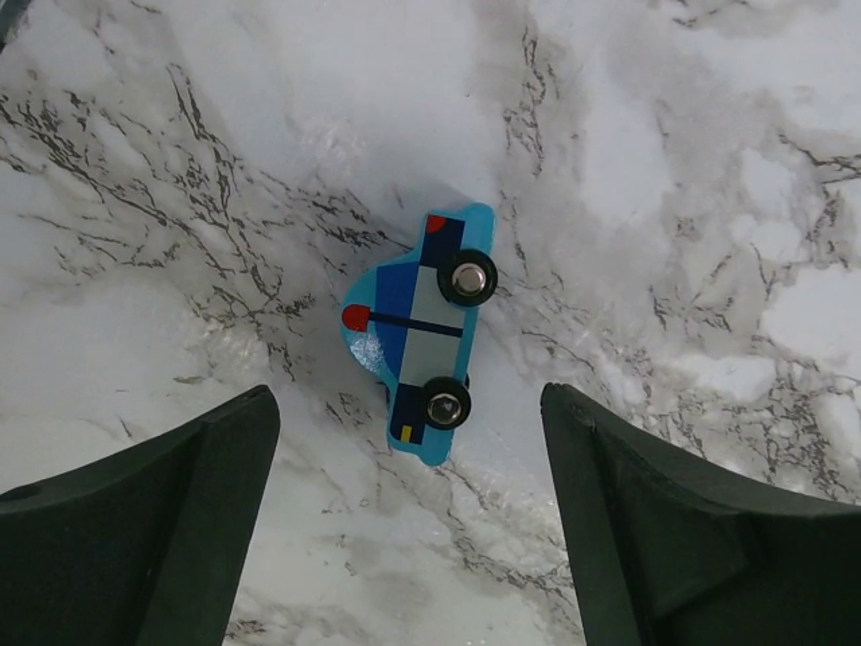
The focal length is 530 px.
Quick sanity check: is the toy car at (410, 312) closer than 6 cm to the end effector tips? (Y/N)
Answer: Y
